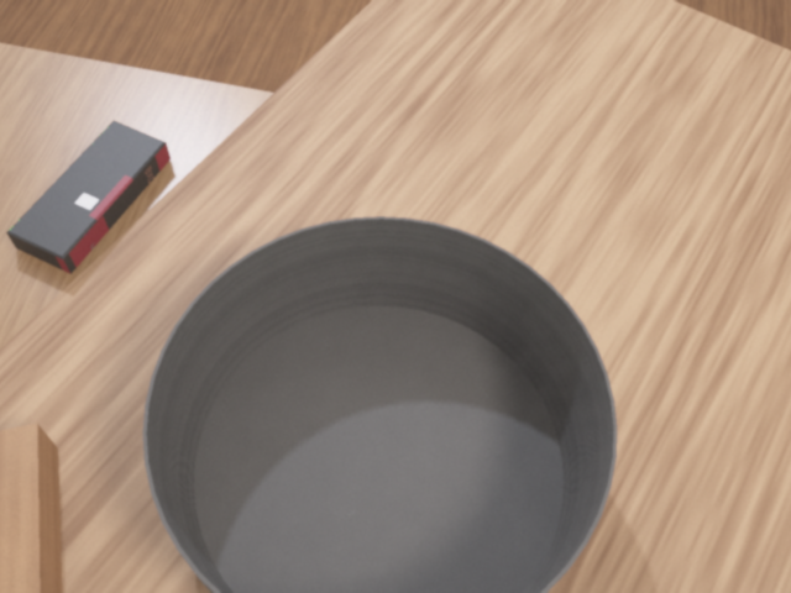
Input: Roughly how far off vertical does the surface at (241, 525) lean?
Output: 90 degrees
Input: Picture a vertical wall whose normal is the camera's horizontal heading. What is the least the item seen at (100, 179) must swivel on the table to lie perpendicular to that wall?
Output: 23 degrees
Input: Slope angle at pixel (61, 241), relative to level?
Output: 0 degrees
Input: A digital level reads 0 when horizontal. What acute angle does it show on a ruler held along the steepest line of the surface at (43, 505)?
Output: 89 degrees
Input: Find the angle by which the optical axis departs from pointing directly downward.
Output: 32 degrees
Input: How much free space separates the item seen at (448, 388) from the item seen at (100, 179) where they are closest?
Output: 8 cm
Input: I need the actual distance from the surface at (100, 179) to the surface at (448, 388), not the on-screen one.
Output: 17 cm
